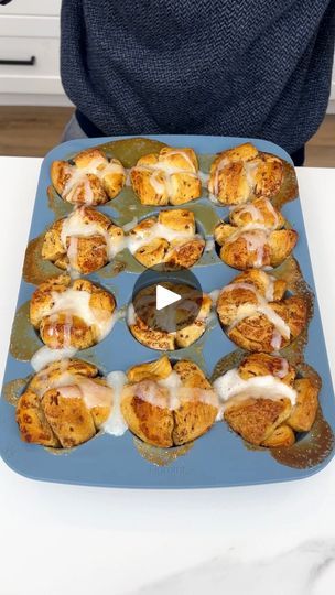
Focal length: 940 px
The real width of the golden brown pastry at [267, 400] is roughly 83 mm.
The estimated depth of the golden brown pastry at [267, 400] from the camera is 728 mm.
